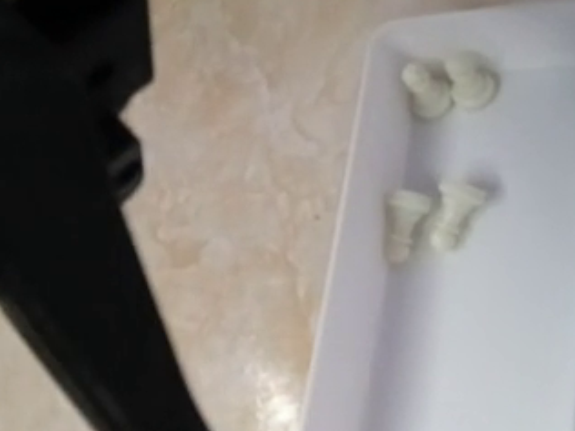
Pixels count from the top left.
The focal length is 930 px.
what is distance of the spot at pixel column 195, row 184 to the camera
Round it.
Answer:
39 centimetres
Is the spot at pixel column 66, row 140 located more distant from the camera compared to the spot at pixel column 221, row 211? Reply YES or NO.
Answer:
NO
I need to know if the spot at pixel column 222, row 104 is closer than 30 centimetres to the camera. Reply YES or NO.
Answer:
NO
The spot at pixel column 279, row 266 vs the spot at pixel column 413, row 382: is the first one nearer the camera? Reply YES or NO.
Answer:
NO
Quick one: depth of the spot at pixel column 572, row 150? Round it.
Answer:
31 centimetres
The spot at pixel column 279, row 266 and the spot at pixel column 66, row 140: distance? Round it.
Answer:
25 centimetres
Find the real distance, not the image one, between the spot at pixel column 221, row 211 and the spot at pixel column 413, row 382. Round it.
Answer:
12 centimetres
